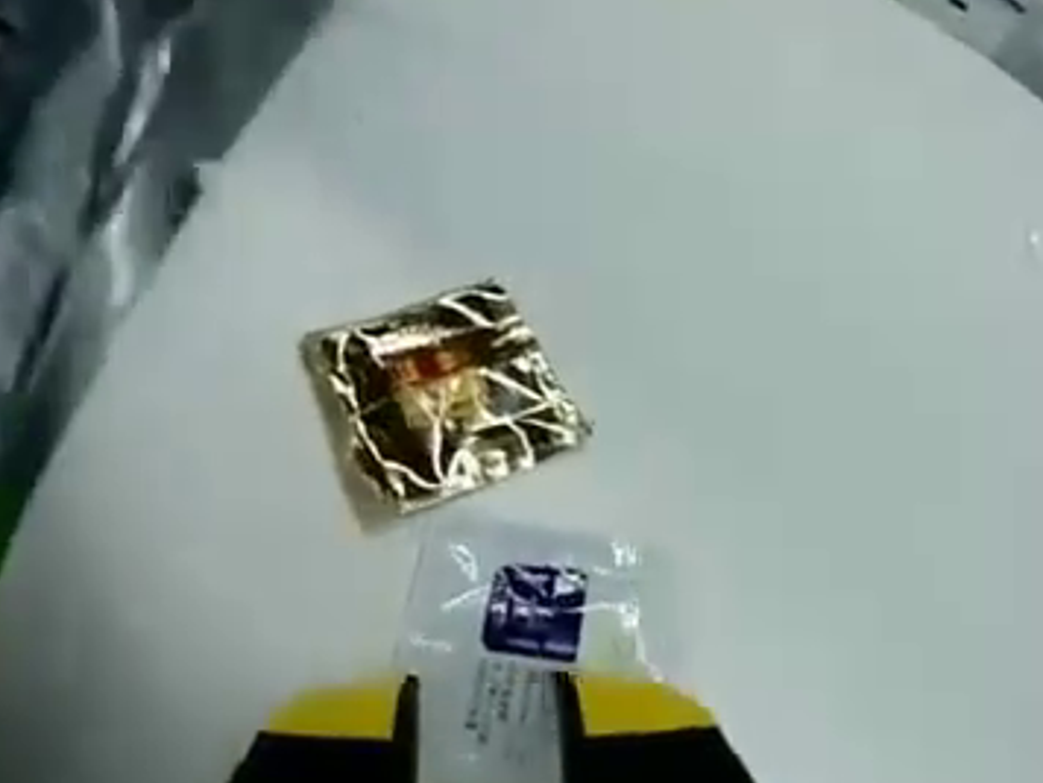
(1) How wide must the gripper open to fit around the gold packet at (443, 388)?
Solution: Best guess: 6.0 centimetres.
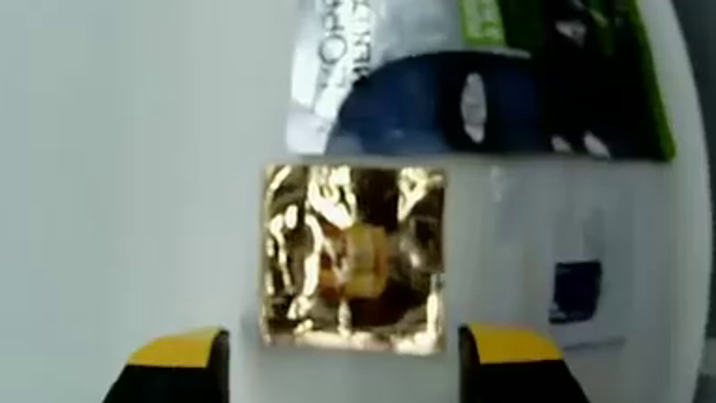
(2) How wide must the gripper open to fit around the crinkled gold foil packet at (353, 233)?
Solution: Best guess: 6.0 centimetres.
